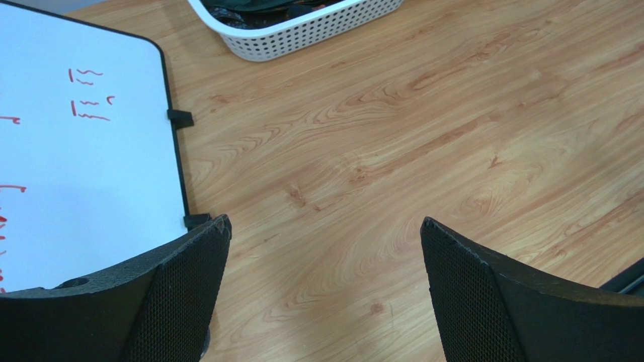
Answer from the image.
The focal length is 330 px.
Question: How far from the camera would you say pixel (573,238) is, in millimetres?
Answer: 437 millimetres or so.

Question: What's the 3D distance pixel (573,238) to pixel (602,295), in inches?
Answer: 18 inches

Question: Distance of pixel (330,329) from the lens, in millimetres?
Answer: 385 millimetres or so.

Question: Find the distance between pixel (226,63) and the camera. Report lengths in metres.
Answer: Around 0.49 metres.

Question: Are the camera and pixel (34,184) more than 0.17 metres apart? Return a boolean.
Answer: True

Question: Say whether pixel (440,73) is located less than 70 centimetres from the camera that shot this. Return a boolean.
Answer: True

